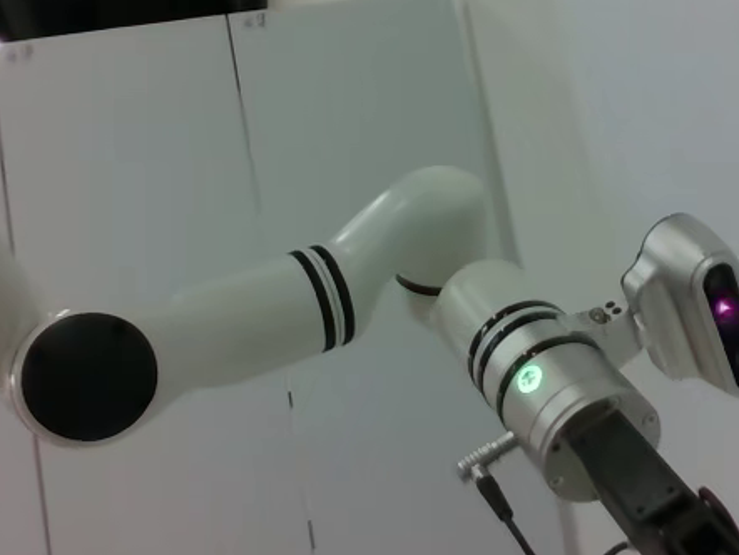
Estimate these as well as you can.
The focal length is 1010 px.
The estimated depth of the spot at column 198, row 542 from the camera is 1545 millimeters.
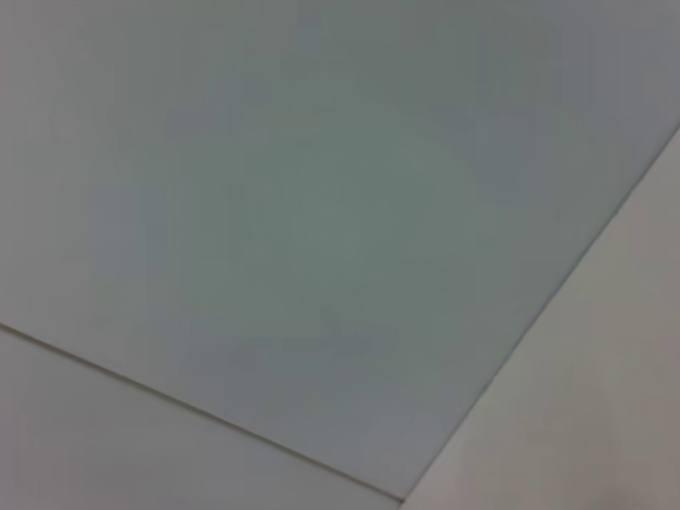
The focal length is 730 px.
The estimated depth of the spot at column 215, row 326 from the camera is 464 millimeters.
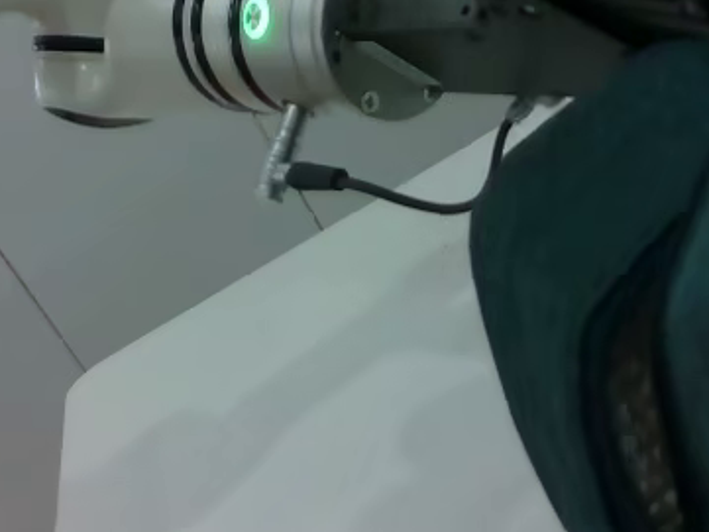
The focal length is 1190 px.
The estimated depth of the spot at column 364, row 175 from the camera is 1563 millimeters.
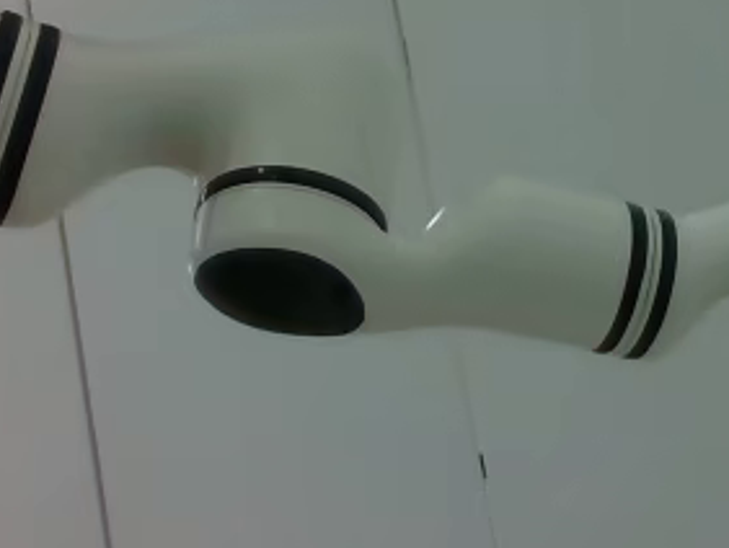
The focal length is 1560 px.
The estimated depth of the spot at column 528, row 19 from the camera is 1655 millimeters.
